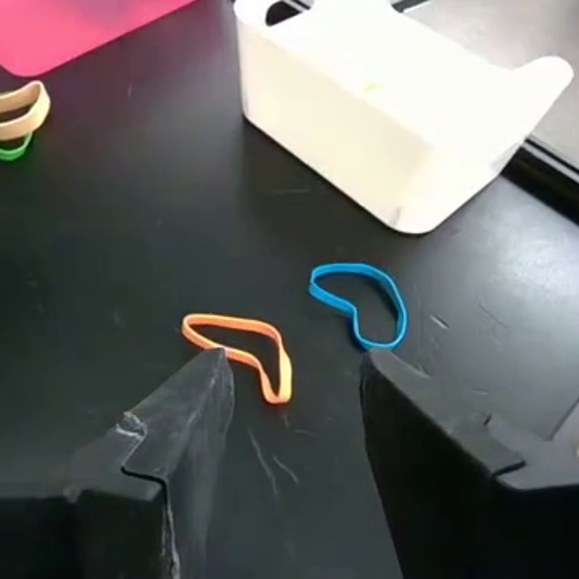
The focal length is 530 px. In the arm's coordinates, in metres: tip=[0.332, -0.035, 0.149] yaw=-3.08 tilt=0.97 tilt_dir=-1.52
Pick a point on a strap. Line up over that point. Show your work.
Strap: at (229, 322)
Where the gripper would land: (267, 526)
Offset right in the image ~ -0.021 m
Offset up in the image ~ 0.105 m
Image right, in the arm's axes = (cos(yaw), sin(yaw)) = (cos(-3.08), sin(-3.08)) = (-0.998, -0.062)
Image up, in the arm's axes = (-sin(yaw), cos(yaw)) = (0.062, -0.998)
Move = offset right * image right + offset up * image up = -0.021 * (-0.998, -0.062) + 0.105 * (0.062, -0.998) = (0.027, -0.103) m
Goal = tip + move = (0.332, -0.035) + (0.027, -0.103) = (0.359, -0.138) m
Length of the move = sqrt(0.027**2 + (-0.103)**2) = 0.106 m
Lined up to begin with (within 0.02 m)? 0.106 >= 0.02, so no
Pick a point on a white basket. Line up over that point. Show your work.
White basket: at (422, 134)
Where the gripper would land: (267, 526)
Offset right in the image ~ 0.082 m
Offset up in the image ~ 0.181 m
Image right, in the arm's axes = (cos(yaw), sin(yaw)) = (cos(-3.08), sin(-3.08)) = (-0.998, -0.062)
Image up, in the arm's axes = (-sin(yaw), cos(yaw)) = (0.062, -0.998)
Move = offset right * image right + offset up * image up = 0.082 * (-0.998, -0.062) + 0.181 * (0.062, -0.998) = (-0.071, -0.186) m
Goal = tip + move = (0.332, -0.035) + (-0.071, -0.186) = (0.261, -0.221) m
Length of the move = sqrt((-0.071)**2 + (-0.186)**2) = 0.199 m
Lined up to begin with (within 0.02 m)? 0.199 >= 0.02, so no
